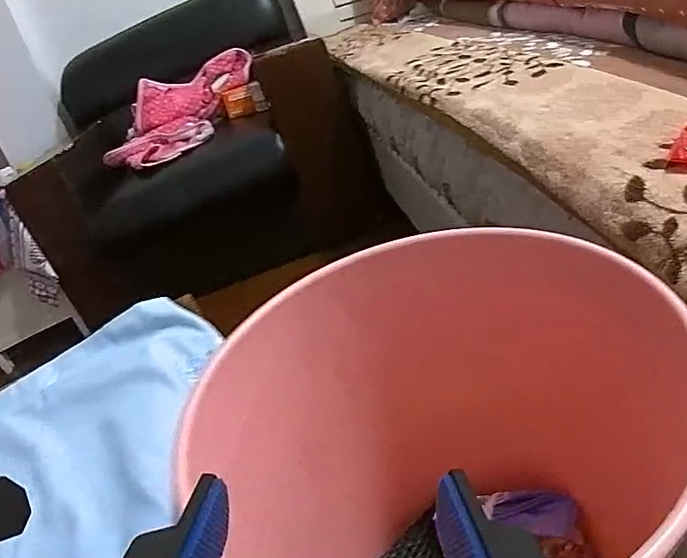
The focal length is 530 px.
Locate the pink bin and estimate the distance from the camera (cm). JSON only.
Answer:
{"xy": [676, 320], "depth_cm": 18.7}

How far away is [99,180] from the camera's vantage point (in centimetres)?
137.8

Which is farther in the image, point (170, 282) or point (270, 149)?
point (170, 282)

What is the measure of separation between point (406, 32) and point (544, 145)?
835 mm

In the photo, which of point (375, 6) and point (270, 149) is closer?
point (270, 149)

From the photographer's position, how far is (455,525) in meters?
0.096

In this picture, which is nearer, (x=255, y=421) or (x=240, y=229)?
(x=255, y=421)

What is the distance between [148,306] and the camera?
1.171 ft

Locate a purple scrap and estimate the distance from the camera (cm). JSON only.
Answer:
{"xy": [538, 509], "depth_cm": 32.4}

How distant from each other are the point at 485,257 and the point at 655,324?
0.101 metres

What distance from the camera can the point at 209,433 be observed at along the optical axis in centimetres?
22.4

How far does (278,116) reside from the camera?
1234 millimetres

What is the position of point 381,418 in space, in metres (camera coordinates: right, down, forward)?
(0.024, 0.087, 0.323)

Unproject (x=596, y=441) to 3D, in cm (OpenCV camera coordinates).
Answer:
(14.6, 8.9, 26.7)

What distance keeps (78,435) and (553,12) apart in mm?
843

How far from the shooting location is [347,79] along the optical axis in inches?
48.61

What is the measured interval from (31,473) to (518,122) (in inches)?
19.92

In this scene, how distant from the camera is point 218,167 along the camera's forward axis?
1.269 metres

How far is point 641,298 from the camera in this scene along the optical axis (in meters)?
0.212
